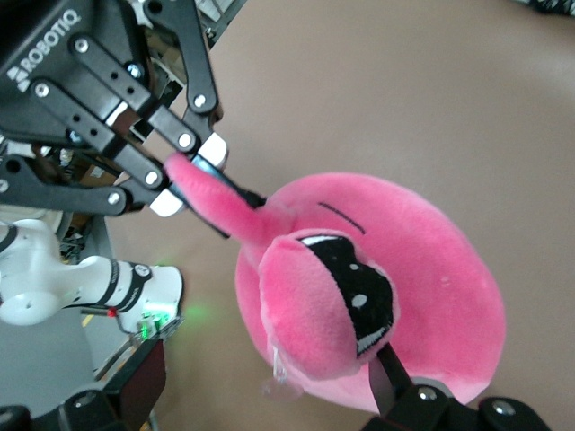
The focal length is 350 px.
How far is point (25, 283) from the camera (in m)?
0.619
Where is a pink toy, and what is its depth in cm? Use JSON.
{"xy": [342, 250], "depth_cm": 13.9}
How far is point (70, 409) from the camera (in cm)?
9.9
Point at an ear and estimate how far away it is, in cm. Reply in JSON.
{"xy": [212, 199], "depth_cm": 16.2}
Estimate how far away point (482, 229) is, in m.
0.550
